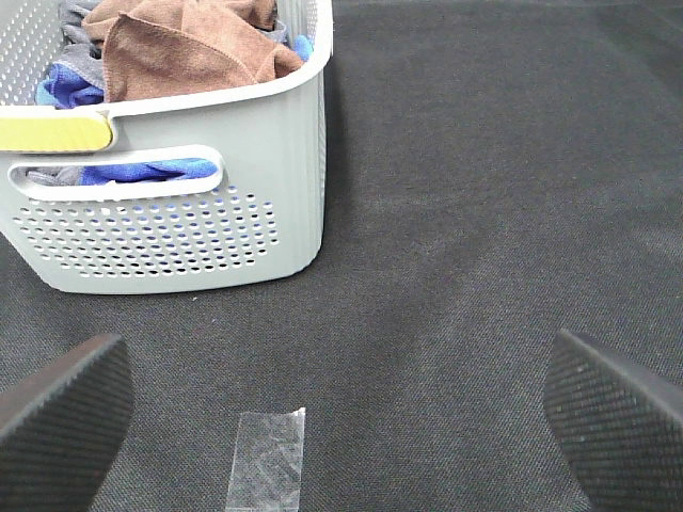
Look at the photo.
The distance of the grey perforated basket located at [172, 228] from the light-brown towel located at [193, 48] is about 17.3 cm.
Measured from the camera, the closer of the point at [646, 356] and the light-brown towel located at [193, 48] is the point at [646, 356].
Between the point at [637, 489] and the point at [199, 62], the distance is 44.1 cm.
